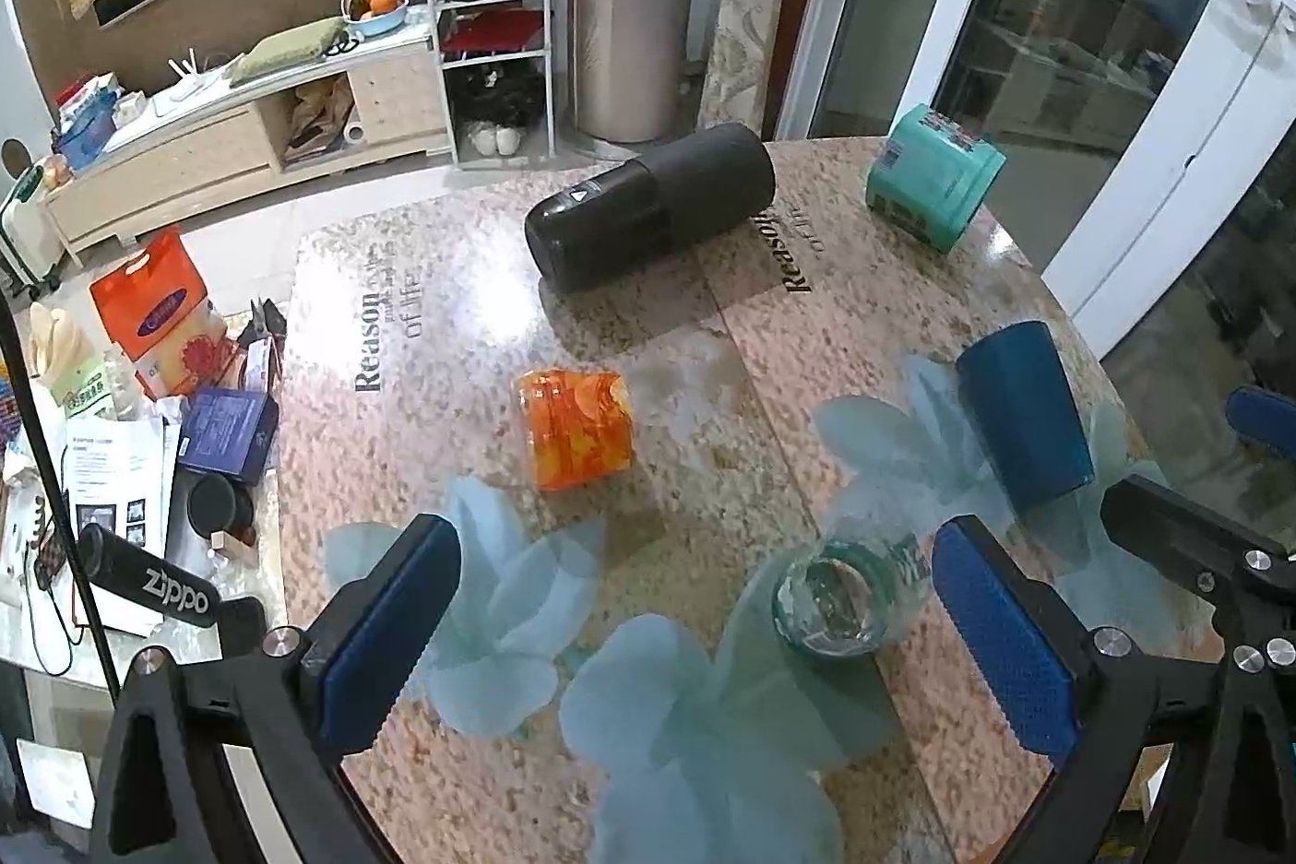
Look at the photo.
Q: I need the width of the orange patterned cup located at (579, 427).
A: 5.4cm
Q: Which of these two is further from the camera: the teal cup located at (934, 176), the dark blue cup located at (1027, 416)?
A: the teal cup
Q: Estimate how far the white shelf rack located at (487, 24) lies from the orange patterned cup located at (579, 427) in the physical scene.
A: 162.6cm
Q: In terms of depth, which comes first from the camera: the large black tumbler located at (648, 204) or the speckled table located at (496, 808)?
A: the speckled table
